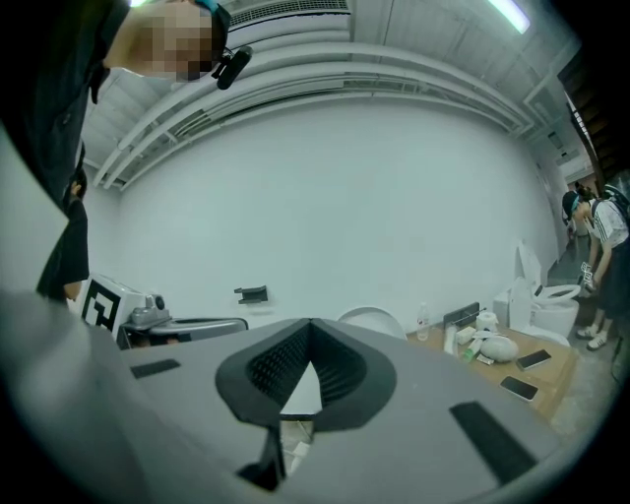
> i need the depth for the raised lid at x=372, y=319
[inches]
23.0
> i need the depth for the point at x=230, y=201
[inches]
37.8
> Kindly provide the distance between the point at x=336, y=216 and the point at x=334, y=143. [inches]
22.6
